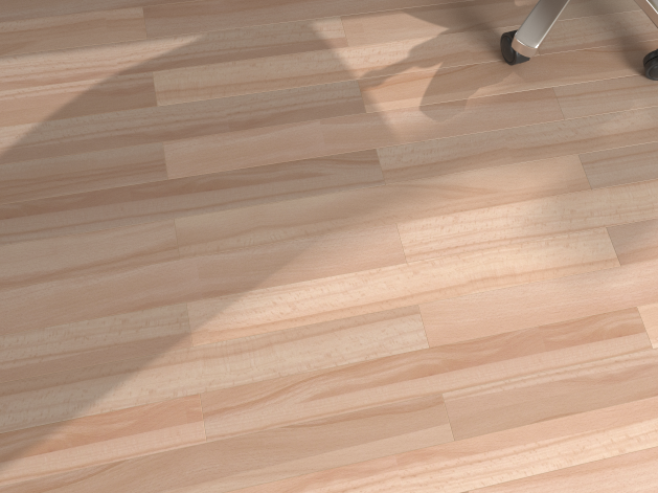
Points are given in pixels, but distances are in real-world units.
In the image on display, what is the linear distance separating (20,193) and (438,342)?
2.73 feet

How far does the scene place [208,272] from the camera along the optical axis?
1.72 metres

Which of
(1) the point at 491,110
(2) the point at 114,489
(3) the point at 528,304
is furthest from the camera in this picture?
(1) the point at 491,110

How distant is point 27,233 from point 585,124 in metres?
1.14

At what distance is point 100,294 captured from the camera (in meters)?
1.69

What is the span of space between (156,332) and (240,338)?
5.8 inches

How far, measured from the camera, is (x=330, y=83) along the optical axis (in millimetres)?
1917

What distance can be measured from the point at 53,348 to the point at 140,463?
257 millimetres

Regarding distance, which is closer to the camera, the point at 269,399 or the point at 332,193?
the point at 269,399

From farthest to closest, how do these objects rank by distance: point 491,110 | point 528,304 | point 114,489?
point 491,110 > point 528,304 > point 114,489

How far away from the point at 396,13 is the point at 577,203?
1.91 feet

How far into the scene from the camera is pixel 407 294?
1.73m

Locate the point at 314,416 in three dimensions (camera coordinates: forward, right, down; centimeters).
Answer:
(162, -2, 29)

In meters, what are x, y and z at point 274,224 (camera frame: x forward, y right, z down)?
(1.77, -0.10, -0.04)

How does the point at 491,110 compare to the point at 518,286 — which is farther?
the point at 491,110

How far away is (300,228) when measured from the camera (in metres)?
1.77

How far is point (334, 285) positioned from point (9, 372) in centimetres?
58

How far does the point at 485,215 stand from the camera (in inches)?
71.2

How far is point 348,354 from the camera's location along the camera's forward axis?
1675 mm

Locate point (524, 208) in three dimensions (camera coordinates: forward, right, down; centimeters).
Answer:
(182, 39, -8)

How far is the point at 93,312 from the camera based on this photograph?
168 centimetres

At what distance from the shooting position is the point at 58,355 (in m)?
1.64

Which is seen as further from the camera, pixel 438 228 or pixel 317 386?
pixel 438 228
